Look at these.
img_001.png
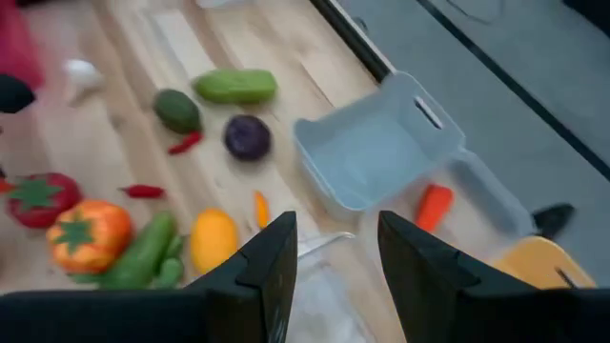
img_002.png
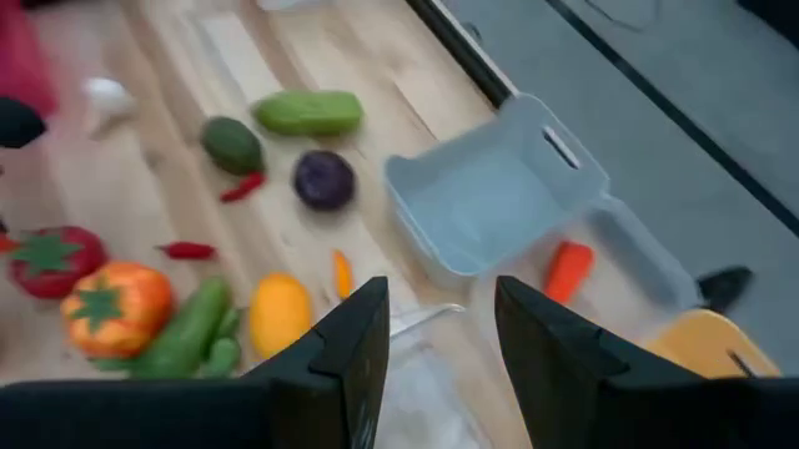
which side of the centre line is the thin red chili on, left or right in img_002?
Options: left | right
left
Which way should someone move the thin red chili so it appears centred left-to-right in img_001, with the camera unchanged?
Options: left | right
right
